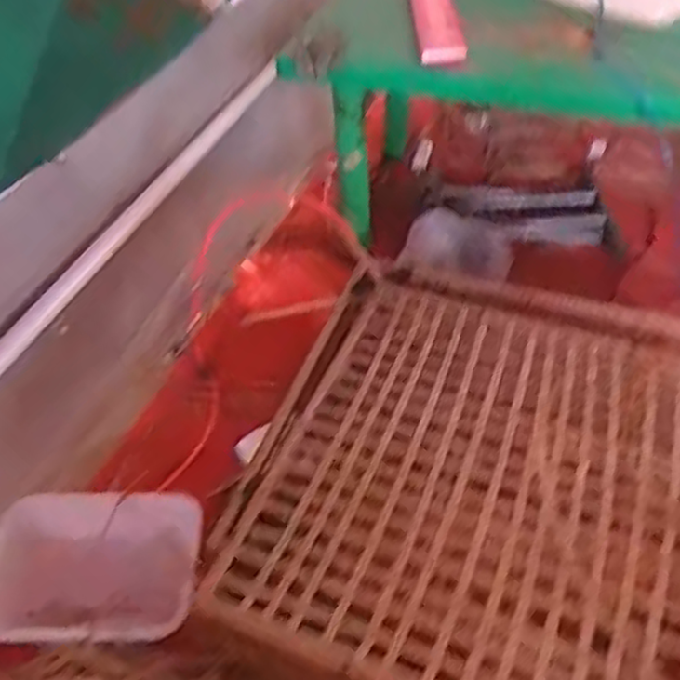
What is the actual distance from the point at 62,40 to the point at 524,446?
0.716 meters

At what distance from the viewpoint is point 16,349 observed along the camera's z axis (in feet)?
2.663

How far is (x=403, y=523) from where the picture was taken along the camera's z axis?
885 mm

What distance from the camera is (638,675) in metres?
0.762

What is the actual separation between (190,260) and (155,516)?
418 millimetres

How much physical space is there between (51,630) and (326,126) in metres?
0.994

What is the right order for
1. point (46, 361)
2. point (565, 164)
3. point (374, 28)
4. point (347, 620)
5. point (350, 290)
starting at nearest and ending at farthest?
point (347, 620)
point (46, 361)
point (350, 290)
point (374, 28)
point (565, 164)

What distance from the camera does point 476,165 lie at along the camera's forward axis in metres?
1.626

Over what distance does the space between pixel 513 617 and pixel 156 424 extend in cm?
59.1

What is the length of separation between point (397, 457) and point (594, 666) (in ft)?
1.067

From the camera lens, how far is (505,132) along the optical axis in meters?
1.624

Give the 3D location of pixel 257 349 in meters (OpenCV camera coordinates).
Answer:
(-0.131, 0.014, 1.140)

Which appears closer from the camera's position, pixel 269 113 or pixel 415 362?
pixel 415 362

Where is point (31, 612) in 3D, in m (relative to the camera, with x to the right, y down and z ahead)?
(-0.373, 0.328, 0.881)

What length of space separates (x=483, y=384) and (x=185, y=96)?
1.962ft

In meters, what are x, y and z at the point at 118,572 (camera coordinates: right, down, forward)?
(-0.285, 0.298, 0.937)

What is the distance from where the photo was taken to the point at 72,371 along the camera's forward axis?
3.491 feet

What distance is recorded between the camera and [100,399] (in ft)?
3.740

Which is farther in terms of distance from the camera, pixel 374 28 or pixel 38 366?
pixel 374 28

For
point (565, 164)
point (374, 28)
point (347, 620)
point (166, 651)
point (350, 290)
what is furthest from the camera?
point (565, 164)

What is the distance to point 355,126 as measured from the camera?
47.58 inches

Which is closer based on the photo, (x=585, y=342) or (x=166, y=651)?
(x=166, y=651)

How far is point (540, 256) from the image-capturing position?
4.762ft
